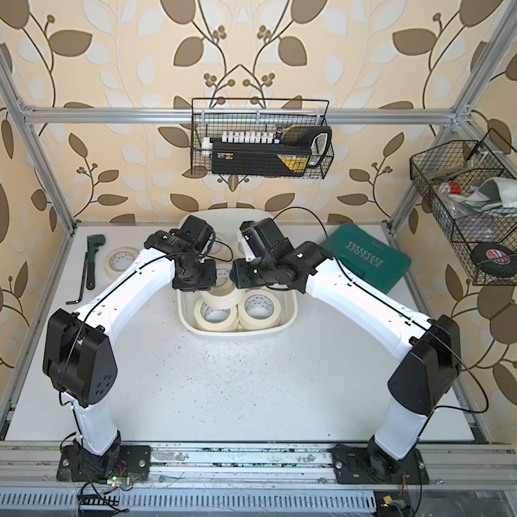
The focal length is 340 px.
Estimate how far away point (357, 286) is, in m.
0.53
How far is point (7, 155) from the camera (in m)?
0.92
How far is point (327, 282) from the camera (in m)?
0.55
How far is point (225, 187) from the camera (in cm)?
114.9
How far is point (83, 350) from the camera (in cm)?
46.1
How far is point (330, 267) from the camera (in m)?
0.56
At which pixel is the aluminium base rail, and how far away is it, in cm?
(3, 461), 76.9 cm
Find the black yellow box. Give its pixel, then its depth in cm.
(294, 153), 85.5 cm
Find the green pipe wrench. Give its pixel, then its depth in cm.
(94, 241), 116.8 cm
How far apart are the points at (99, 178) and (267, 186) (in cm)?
56.0
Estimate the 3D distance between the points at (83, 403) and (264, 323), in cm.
52.7
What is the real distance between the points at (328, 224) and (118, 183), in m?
0.77
